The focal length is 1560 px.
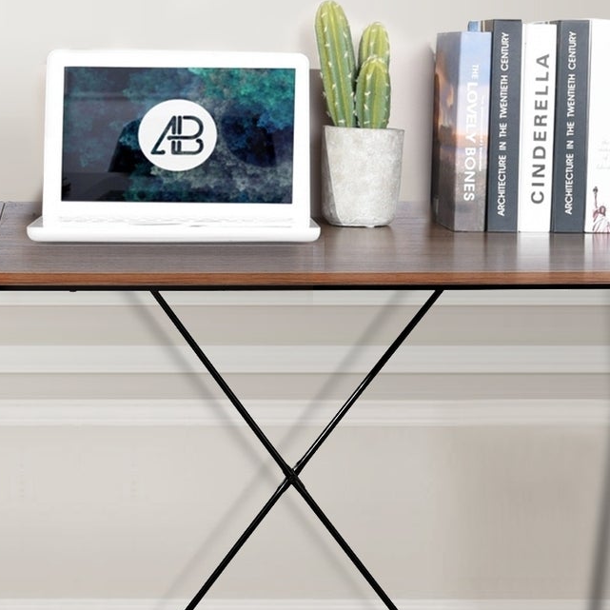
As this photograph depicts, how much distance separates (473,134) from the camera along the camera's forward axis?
2.10m

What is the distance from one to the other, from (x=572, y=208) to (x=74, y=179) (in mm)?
666

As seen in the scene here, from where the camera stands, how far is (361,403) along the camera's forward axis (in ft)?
8.41

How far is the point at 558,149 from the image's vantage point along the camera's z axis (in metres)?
2.10

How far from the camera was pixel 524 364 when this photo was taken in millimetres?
2563

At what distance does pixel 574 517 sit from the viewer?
2620 millimetres

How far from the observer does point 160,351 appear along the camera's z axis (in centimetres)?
252

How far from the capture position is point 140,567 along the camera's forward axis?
102 inches

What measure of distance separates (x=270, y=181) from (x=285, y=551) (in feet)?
2.58

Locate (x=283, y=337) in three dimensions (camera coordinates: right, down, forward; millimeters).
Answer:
(-36, 52, 2534)

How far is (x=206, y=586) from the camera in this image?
2376mm

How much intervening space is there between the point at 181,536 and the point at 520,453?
0.57 meters

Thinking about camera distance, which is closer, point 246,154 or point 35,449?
point 246,154

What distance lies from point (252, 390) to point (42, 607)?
1.65 ft

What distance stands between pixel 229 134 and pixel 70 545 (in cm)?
86

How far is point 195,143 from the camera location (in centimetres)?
204

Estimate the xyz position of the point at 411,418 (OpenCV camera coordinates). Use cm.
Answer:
(17, 19, 257)

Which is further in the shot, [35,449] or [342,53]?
[35,449]

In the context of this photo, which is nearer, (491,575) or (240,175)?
(240,175)

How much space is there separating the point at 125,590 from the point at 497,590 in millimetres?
619

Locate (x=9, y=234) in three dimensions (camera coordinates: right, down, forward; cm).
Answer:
(-40, -9, 208)
